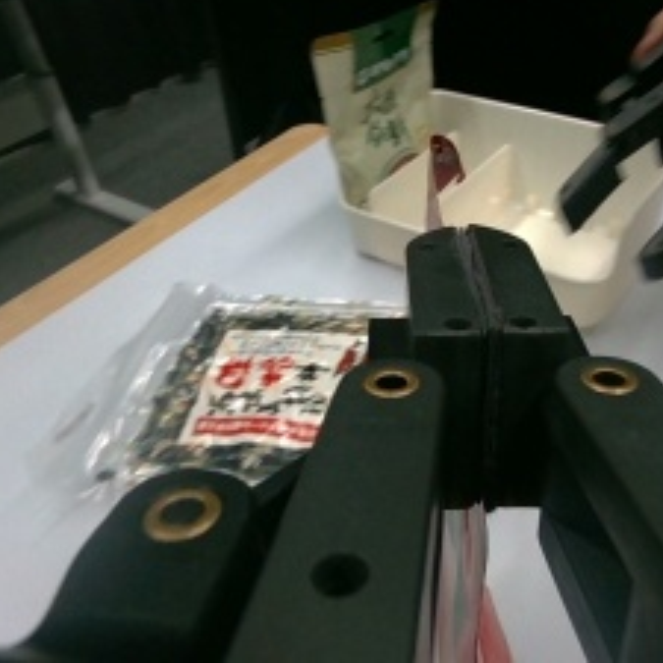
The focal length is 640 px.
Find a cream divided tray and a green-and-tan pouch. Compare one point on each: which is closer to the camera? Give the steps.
Cream divided tray: at (505, 201), depth ≈ 55.6 cm
Green-and-tan pouch: at (378, 95), depth ≈ 49.6 cm
Depths: 49.6 < 55.6
Closer: green-and-tan pouch
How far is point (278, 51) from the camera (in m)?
1.535
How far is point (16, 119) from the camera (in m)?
1.707
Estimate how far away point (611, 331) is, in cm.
45.2
